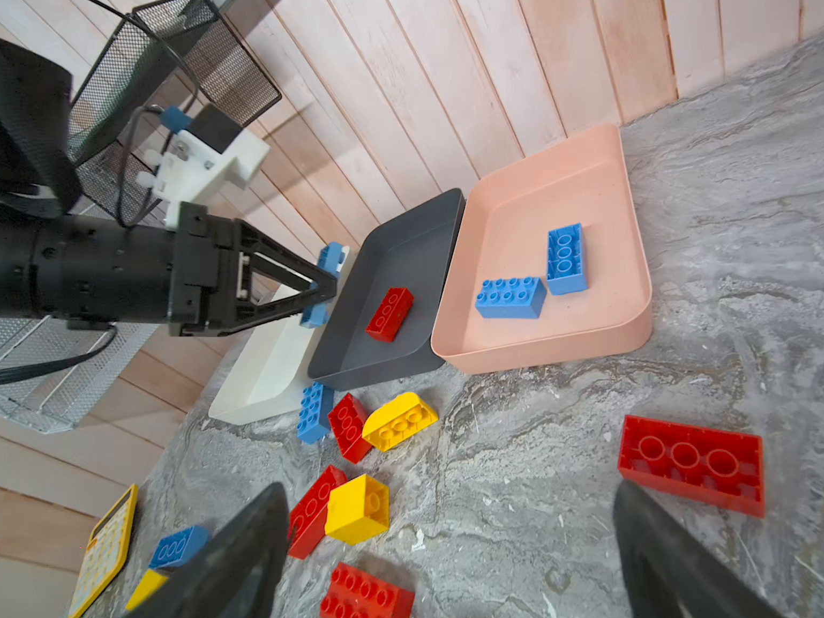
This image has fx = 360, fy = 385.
<question>Tell me whether the blue brick at [565, 270] sits left of the fingers. Reply YES or NO.</question>
<answer>NO</answer>
<question>Tell me whether the salmon pink container at [568, 185] sits left of the fingers. Reply YES or NO.</question>
<answer>NO</answer>
<question>How far forward until the jaws are level with the salmon pink container at [568, 185]? No need to be exact.</question>
<answer>382 mm</answer>
<question>Along the gripper's pointing direction, how far is the fingertip plane from the blue brick at [565, 270]? No need to be exact.</question>
<answer>230 mm</answer>
